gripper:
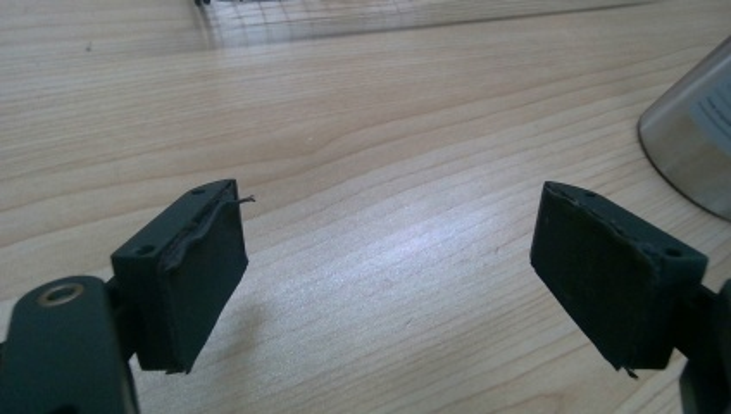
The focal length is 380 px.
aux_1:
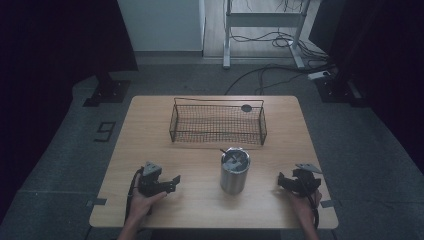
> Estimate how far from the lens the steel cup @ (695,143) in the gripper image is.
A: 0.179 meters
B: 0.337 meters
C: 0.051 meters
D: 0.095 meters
A: 0.179 meters
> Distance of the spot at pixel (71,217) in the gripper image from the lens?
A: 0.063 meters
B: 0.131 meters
B: 0.131 meters
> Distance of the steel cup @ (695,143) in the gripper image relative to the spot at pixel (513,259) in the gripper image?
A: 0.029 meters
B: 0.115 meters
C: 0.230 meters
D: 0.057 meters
B: 0.115 meters
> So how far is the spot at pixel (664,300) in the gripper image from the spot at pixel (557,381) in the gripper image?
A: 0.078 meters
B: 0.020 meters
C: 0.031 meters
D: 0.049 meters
A: 0.078 meters
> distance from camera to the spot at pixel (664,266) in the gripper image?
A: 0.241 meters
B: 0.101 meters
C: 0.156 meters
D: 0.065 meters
D: 0.065 meters
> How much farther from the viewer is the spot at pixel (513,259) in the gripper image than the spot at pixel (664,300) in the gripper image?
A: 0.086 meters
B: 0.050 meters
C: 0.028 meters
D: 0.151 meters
A: 0.086 meters
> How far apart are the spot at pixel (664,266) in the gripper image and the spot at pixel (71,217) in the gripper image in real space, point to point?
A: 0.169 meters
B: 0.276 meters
A: 0.169 meters
